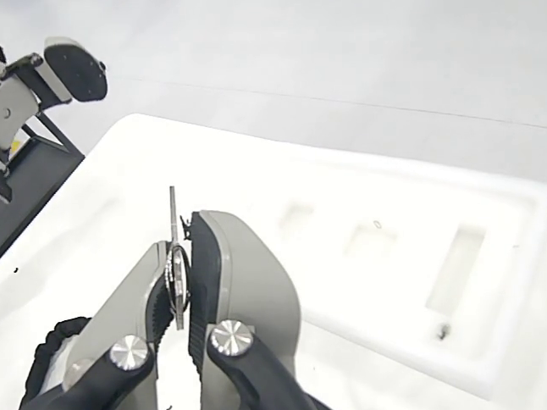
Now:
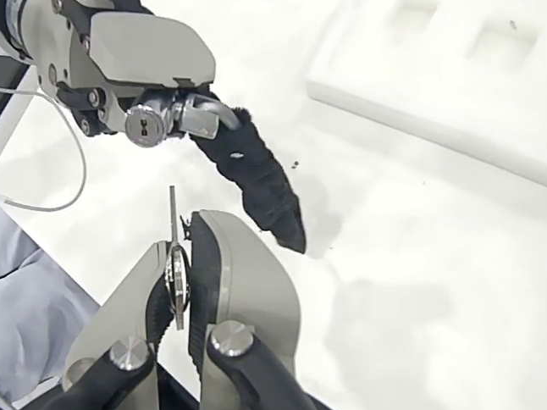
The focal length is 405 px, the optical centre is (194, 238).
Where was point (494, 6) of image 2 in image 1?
[364, 209]
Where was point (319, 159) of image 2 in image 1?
hidden
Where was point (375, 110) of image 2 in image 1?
hidden
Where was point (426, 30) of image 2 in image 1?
[310, 228]
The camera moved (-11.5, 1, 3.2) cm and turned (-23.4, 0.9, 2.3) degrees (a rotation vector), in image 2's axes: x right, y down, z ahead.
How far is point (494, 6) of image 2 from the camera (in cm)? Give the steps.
In image 1: (364, 209)
Lens distortion: too large to triangulate
Depth by eye: about 37.8 cm
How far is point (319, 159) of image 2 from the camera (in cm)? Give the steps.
In image 1: hidden, so can't triangulate
Depth by eye: about 46.4 cm
